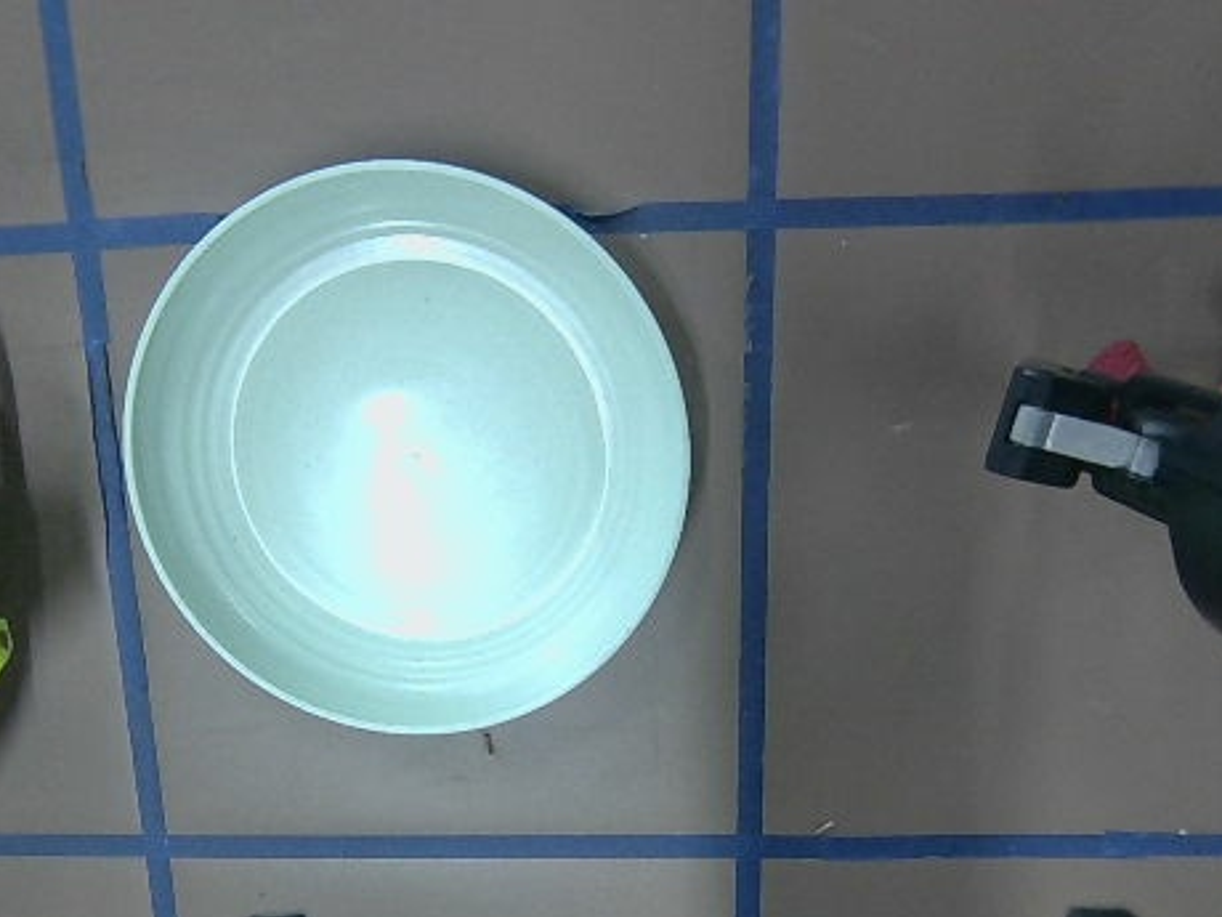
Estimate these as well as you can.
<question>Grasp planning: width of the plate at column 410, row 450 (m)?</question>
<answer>about 0.197 m</answer>
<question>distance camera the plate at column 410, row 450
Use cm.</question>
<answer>about 44.6 cm</answer>
